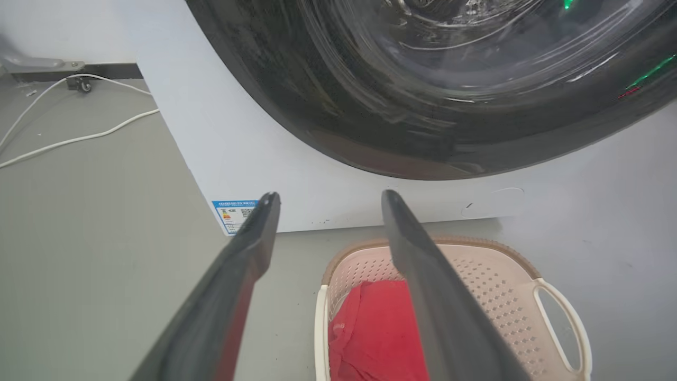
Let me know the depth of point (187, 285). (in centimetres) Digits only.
44.7
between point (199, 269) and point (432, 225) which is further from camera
point (432, 225)
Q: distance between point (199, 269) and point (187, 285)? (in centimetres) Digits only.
3.2
